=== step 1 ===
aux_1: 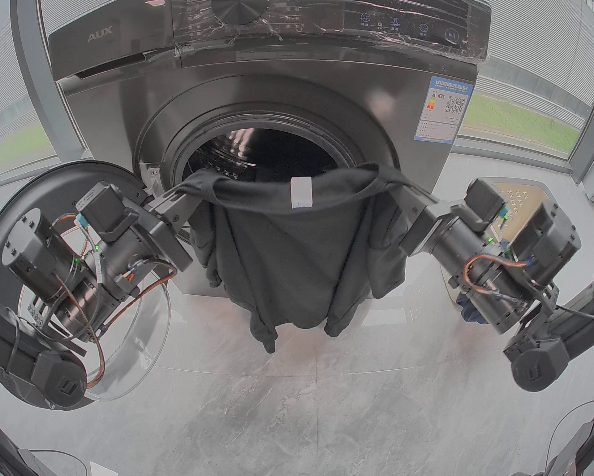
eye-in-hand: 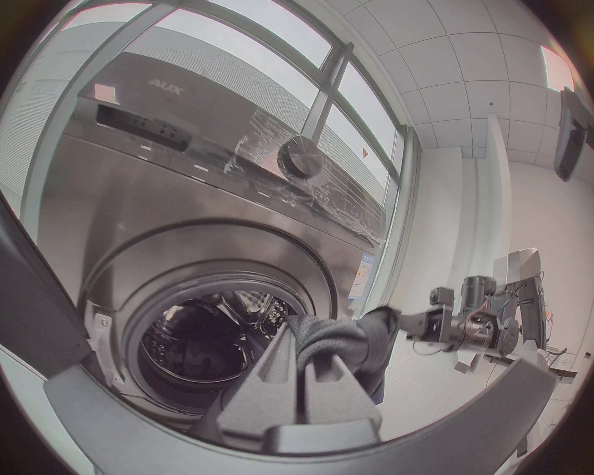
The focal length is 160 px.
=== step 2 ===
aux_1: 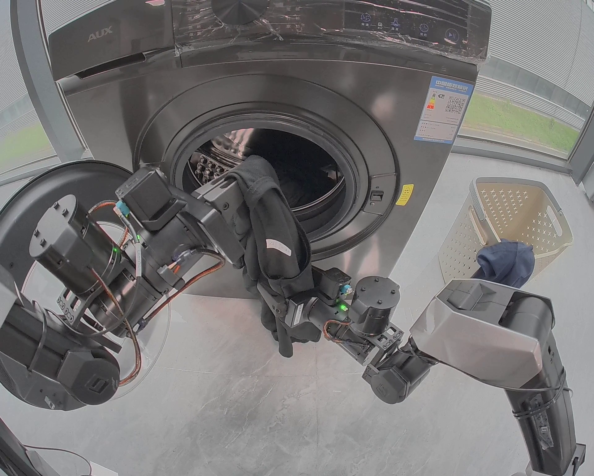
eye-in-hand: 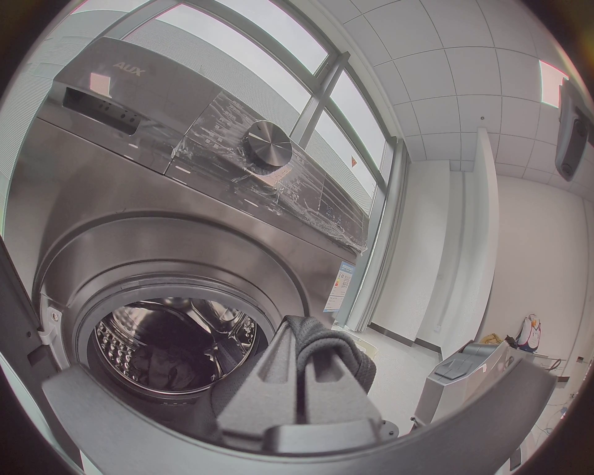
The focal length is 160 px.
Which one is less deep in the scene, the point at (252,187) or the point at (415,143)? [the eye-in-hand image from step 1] the point at (252,187)
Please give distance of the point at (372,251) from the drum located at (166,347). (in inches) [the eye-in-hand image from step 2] 81.8 inches
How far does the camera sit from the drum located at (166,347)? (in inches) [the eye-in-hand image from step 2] 11.9 inches
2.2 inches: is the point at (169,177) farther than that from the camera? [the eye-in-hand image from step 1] yes
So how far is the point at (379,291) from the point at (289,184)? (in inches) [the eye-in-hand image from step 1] 81.9 inches
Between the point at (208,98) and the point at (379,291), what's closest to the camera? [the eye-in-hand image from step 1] the point at (208,98)
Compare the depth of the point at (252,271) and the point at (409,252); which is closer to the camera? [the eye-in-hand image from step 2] the point at (252,271)
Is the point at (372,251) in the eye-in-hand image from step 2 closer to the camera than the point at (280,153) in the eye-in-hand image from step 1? no
